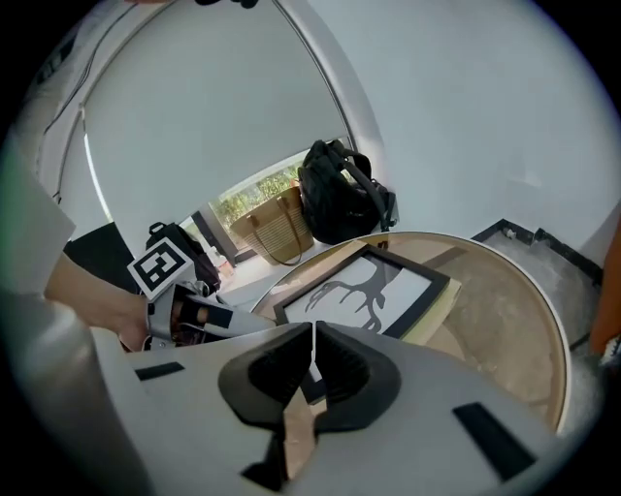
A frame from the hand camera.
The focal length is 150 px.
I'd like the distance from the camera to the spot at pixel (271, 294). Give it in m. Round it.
0.40 metres
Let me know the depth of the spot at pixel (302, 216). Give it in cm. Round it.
62 centimetres
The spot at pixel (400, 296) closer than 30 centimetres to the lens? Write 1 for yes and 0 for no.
1
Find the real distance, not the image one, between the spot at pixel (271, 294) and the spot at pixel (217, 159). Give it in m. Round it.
0.71 metres
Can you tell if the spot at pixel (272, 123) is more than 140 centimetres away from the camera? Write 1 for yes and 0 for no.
0
